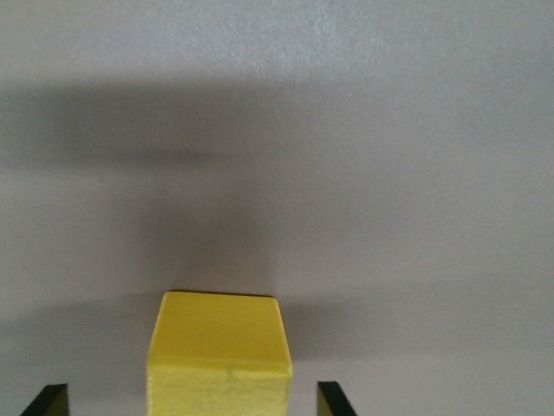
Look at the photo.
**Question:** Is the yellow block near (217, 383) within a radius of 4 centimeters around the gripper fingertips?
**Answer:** yep

